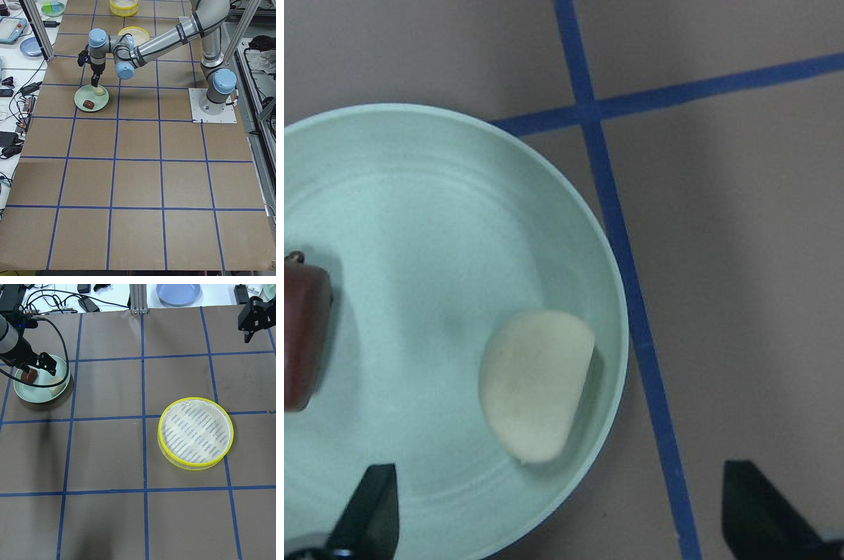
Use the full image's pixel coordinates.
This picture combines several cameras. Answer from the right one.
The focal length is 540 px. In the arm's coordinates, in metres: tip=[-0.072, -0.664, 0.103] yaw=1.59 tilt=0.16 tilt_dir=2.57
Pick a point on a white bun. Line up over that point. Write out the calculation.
White bun: at (537, 383)
Spot straight below the gripper: (533, 429)
Offset right in the image ≈ 0.001 m
Offset up in the image ≈ 0.018 m
Image right, in the arm's axes = (cos(yaw), sin(yaw)) = (cos(1.59), sin(1.59)) = (-0.019, 1.000)
Image up, in the arm's axes = (-sin(yaw), cos(yaw)) = (-1.000, -0.019)
Move = offset right · image right + offset up · image up = 0.001 · (-0.019, 1.000) + 0.018 · (-1.000, -0.019) = (-0.018, 0.001) m
New position = tip + move = (-0.072, -0.664) + (-0.018, 0.001) = (-0.090, -0.663) m
Distance to move = √((-0.018)² + 0.001²) = 0.018 m
Lined up before moving (within 0.02 m)? 0.018 < 0.02, so yes
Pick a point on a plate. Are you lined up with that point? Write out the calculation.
Plate: at (430, 222)
Spot straight below the gripper: (533, 429)
Offset right in the image ≈ -0.043 m
Offset up in the image ≈ 0.088 m
Image right, in the arm's axes = (cos(yaw), sin(yaw)) = (cos(1.59), sin(1.59)) = (-0.019, 1.000)
Image up, in the arm's axes = (-sin(yaw), cos(yaw)) = (-1.000, -0.019)
Move = offset right · image right + offset up · image up = -0.043 · (-0.019, 1.000) + 0.088 · (-1.000, -0.019) = (-0.087, -0.045) m
New position = tip + move = (-0.072, -0.664) + (-0.087, -0.045) = (-0.159, -0.709) m
Distance to move = √((-0.087)² + (-0.045)²) = 0.098 m
Lined up (within 0.02 m)? 0.098 ≥ 0.02, so no
